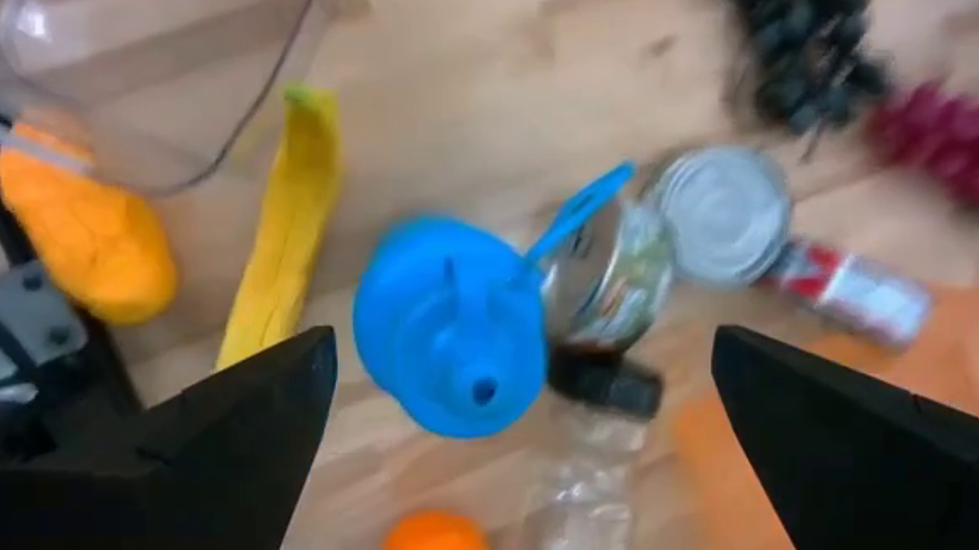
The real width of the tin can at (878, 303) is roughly 1.5 in.
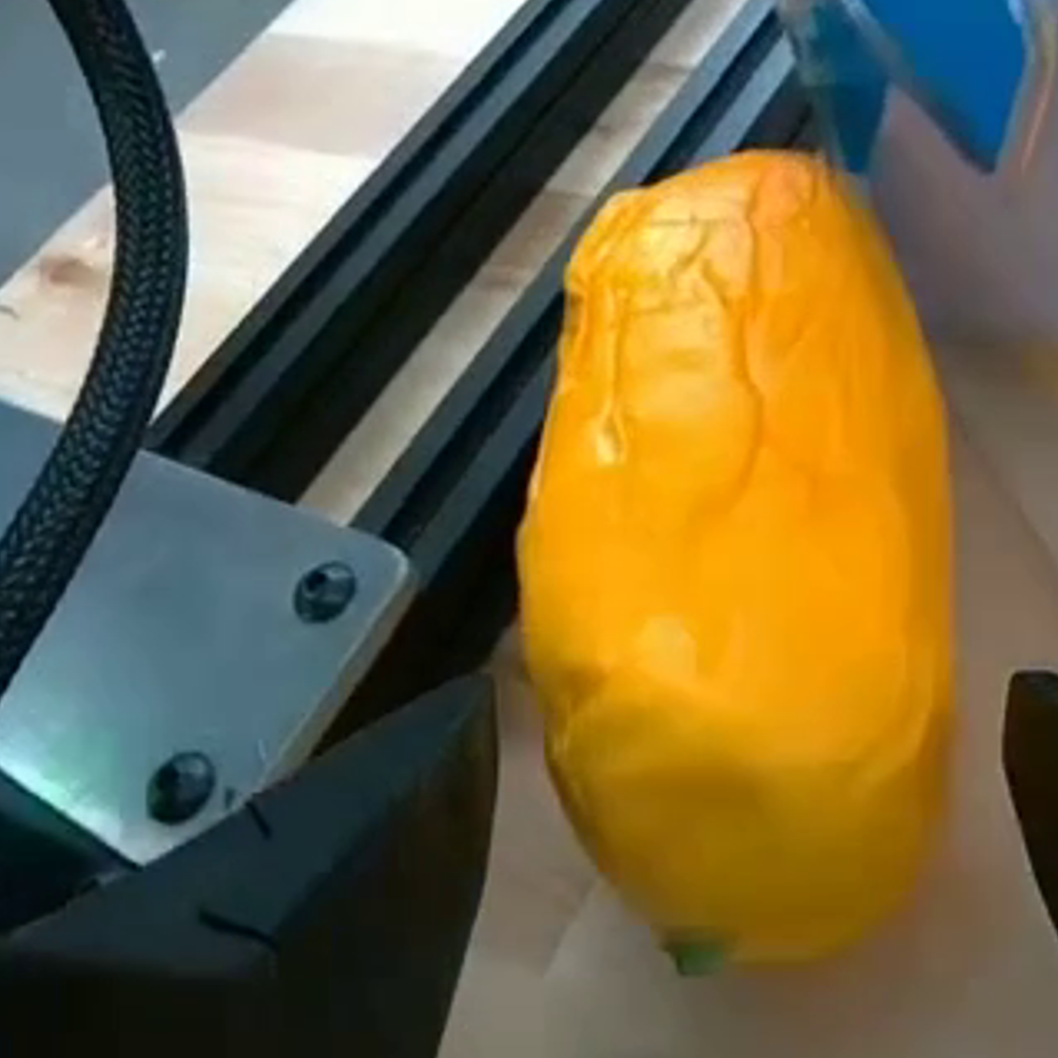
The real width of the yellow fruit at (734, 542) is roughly 1.8 in.
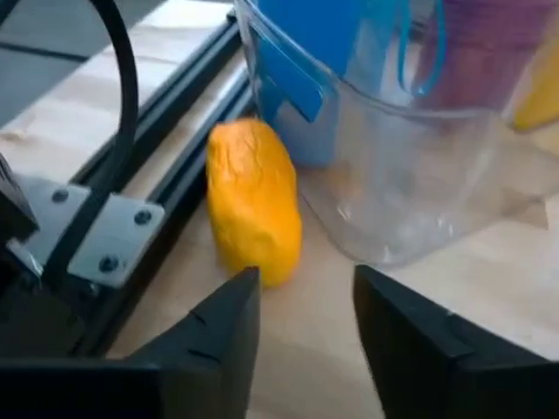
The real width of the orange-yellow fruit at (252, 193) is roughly 1.7 in.
